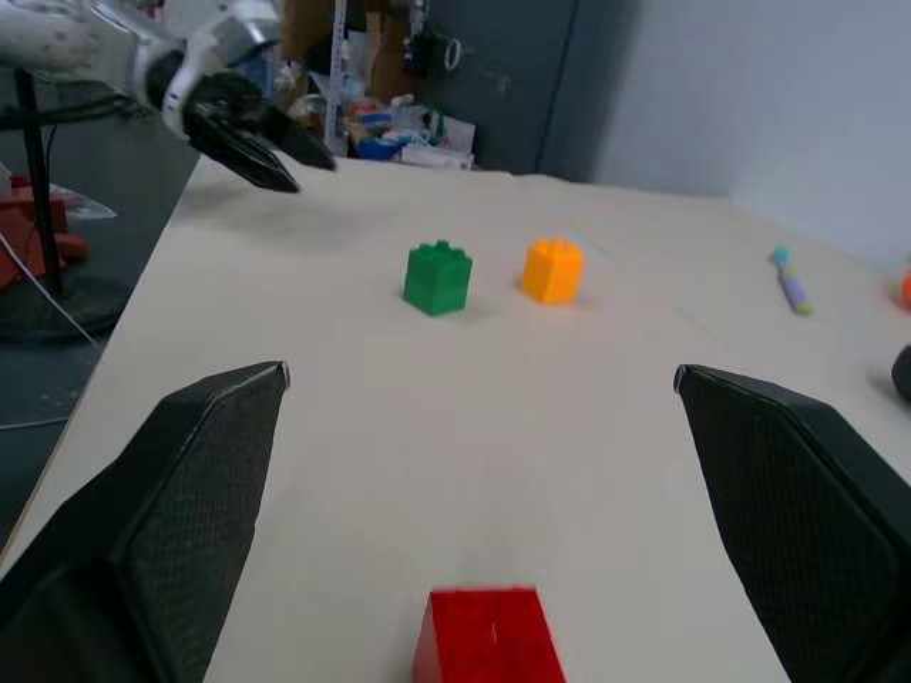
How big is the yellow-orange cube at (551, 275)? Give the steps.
Real size ≈ 5.1 cm
Edge pixels: (545, 303), (561, 238)
Apparent size = √((561 − 545)² + (303 − 238)²) = 67 px
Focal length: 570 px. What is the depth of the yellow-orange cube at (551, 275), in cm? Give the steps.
Depth = focal length × real size ÷ apparent size = 570 × 5.1 ÷ 67 = 43.4 cm
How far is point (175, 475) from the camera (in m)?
0.06
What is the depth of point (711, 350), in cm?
41.2
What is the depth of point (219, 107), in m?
0.43
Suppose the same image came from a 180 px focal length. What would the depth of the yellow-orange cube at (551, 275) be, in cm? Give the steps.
Depth = focal length × real size ÷ apparent size = 180 × 5.1 ÷ 67 = 13.7 cm
